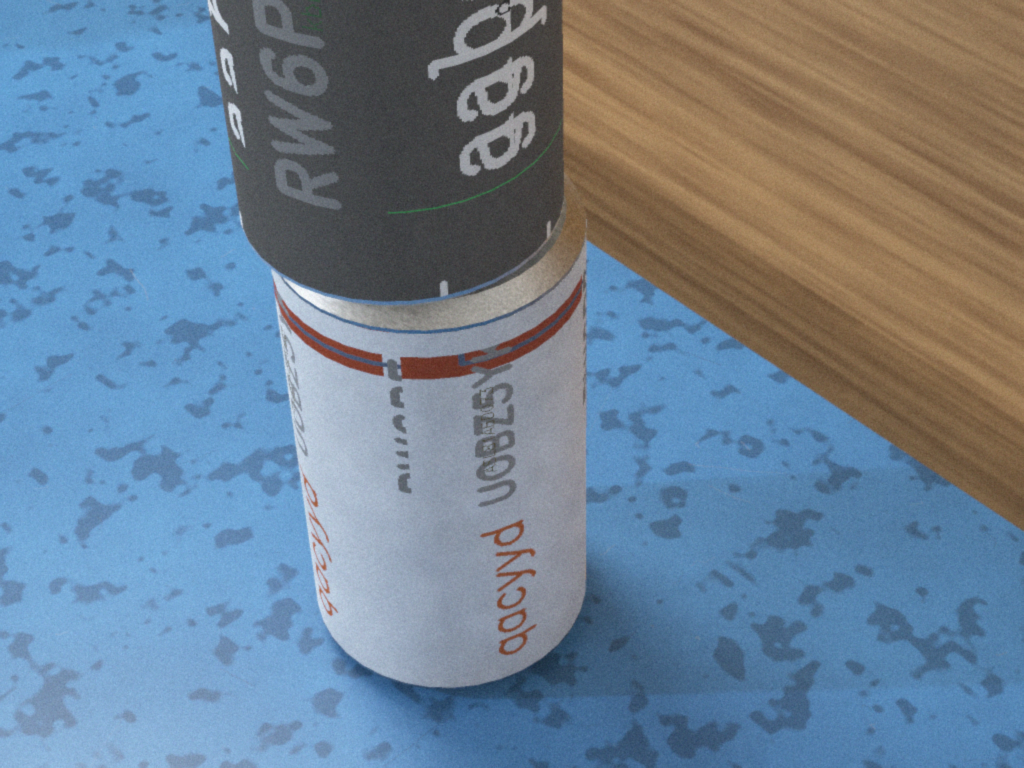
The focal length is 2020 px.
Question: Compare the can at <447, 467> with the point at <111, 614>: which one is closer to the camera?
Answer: can at <447, 467>

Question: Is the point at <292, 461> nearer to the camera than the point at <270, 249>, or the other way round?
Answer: point at <270, 249>

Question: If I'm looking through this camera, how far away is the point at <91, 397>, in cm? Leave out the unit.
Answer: 55.3

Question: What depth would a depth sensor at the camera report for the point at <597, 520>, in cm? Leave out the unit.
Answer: 51.6

